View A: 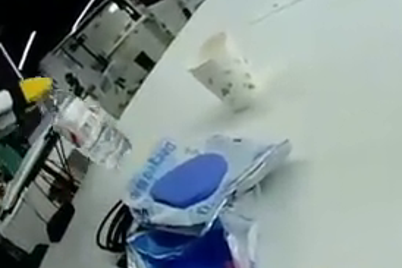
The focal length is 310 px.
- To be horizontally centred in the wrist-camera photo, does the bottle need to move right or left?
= right
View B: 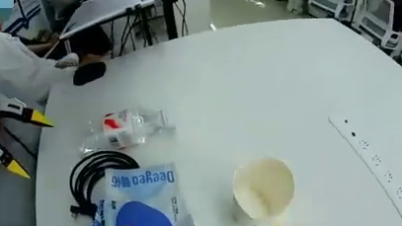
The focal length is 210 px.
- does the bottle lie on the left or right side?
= left
